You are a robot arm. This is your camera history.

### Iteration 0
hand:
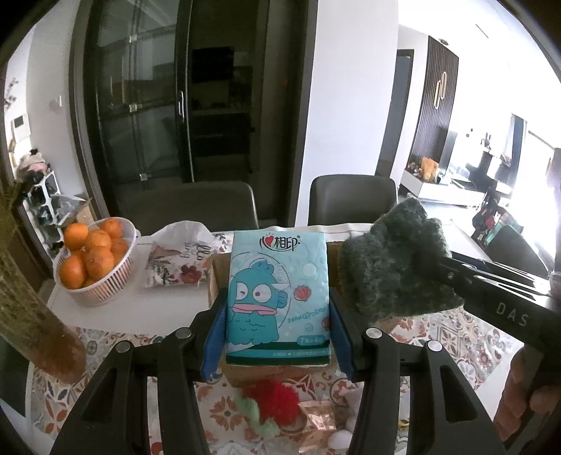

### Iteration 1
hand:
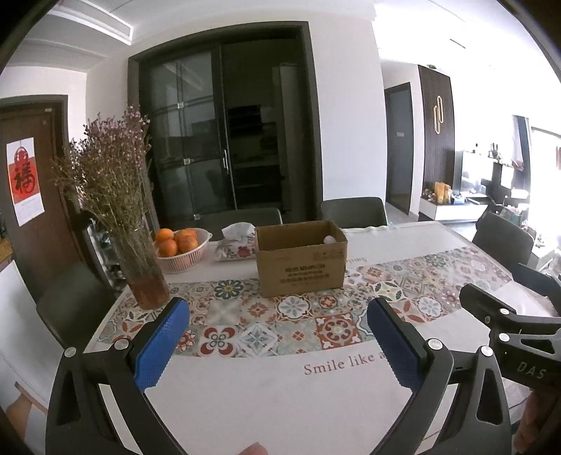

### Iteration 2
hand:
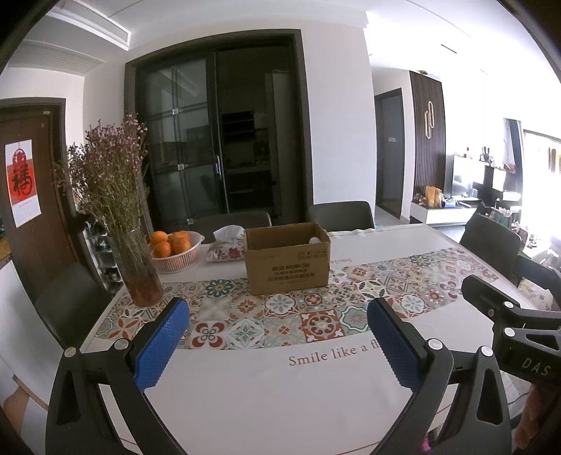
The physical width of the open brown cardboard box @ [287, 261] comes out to 0.23 m.
